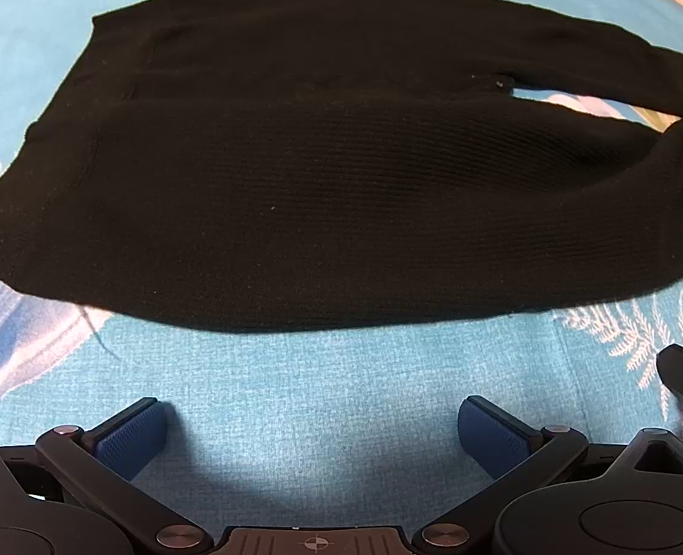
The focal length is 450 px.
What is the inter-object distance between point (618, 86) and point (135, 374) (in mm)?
365

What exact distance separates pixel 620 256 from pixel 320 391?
0.473 feet

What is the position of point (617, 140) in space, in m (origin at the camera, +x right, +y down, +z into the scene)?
(0.148, -0.074, 0.201)

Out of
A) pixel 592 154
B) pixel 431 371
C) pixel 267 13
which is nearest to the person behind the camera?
pixel 431 371

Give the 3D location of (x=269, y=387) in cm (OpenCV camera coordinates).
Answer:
(-2.5, 3.8, 15.2)

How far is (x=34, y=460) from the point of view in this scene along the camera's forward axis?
0.253 feet

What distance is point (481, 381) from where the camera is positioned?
15.7cm

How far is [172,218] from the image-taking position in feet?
0.581

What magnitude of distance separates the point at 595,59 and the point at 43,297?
0.402m

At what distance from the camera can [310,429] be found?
145 mm

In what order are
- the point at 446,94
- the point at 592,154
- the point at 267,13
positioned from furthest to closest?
the point at 267,13 > the point at 446,94 > the point at 592,154

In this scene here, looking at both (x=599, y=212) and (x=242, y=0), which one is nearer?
(x=599, y=212)

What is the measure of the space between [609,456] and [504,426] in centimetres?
3.2

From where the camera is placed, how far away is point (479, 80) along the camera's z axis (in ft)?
0.807

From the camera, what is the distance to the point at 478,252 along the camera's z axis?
0.173m

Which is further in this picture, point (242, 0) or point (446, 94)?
point (242, 0)

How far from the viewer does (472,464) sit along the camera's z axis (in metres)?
0.140

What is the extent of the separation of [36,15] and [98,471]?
0.460 meters

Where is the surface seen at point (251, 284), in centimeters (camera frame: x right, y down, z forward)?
(-3.4, 0.2, 16.6)

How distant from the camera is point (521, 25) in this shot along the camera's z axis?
0.301 m

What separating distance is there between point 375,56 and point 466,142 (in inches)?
4.40

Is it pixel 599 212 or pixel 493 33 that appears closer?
pixel 599 212

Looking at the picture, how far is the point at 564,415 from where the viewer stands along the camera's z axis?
0.493ft
